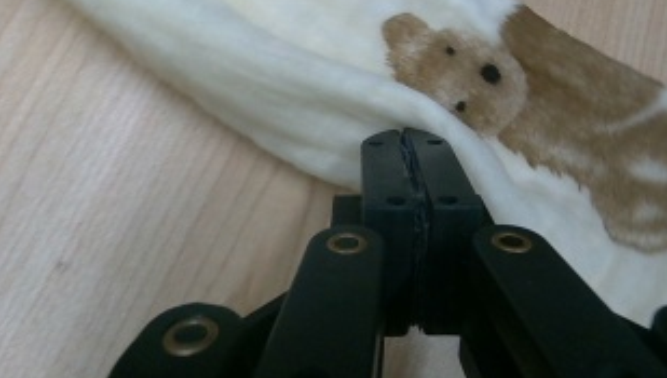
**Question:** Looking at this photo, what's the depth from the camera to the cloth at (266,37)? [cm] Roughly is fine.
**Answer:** roughly 10 cm

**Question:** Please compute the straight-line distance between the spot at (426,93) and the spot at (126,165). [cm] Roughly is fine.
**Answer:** roughly 7 cm

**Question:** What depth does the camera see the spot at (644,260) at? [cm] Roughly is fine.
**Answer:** roughly 10 cm

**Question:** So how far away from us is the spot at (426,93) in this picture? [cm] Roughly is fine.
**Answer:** roughly 10 cm

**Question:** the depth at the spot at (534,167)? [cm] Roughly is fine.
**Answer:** roughly 10 cm

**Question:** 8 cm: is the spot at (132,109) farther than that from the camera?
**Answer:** yes

